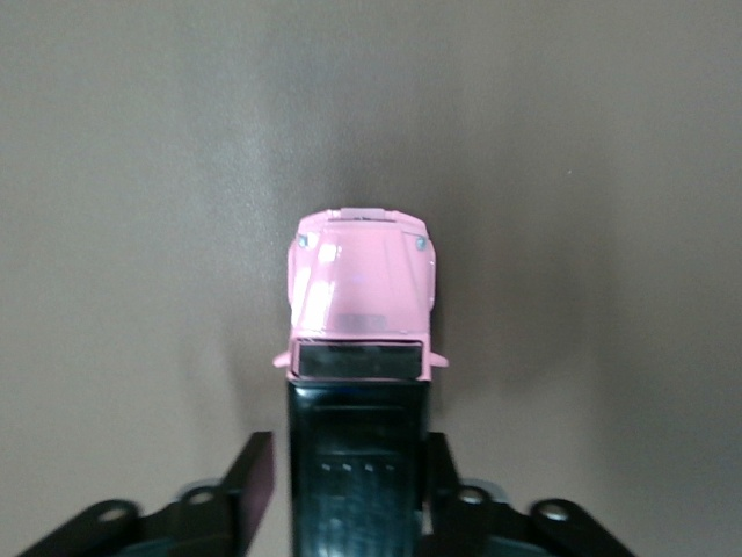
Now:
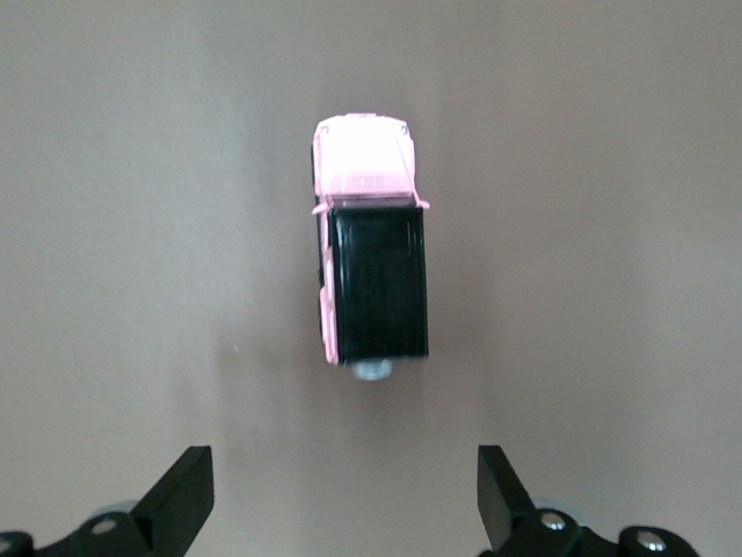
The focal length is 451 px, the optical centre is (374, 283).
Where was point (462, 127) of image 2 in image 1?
[513, 475]
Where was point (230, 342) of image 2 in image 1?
out of view
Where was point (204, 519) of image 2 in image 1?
on the gripper
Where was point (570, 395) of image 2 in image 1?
out of view
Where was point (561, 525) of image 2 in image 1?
on the gripper
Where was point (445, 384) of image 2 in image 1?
out of view
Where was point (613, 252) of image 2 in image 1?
out of view
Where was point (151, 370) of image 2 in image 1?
out of view
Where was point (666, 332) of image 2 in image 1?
out of view
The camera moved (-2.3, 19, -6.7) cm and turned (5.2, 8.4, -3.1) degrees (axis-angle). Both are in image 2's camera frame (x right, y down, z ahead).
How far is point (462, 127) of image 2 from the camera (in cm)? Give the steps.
Match in image 1: (513, 475)
Lens distortion: small
Corrected for the turn = (513, 475) rotated by (-5.2, -8.4, 3.1) degrees = (436, 524)
Disparity in y = 524 - 127 = 397 px
Pixels from centre = 524 - 283 = 241 px
Depth = (focal length · move down - pixels from centre · move ahead) / disparity = (451 · 19 - 241 · (-6.7)) / 397 = (8569 - (-1614.7)) / 397 = 10183.7 / 397 = 25.7 cm
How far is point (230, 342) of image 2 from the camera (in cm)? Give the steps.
Match in image 1: out of view, so can't triangulate
Depth ≈ 24.2 cm
